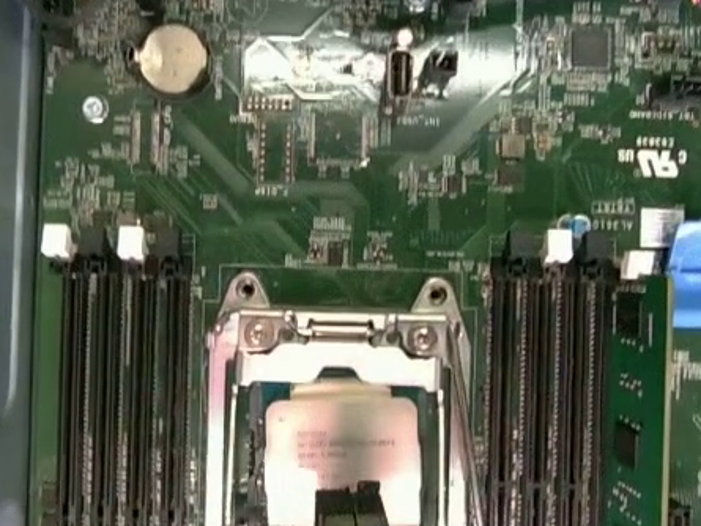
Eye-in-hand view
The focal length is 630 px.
The range from the camera to the surface at (136, 449) is 178 millimetres.
Between the surface at (7, 35) and the motherboard @ (287, 191), the distance is 88 millimetres.
The motherboard @ (287, 191) lies at roughly 183 millimetres from the camera.
The camera is separated from the surface at (66, 13) by 176 millimetres.
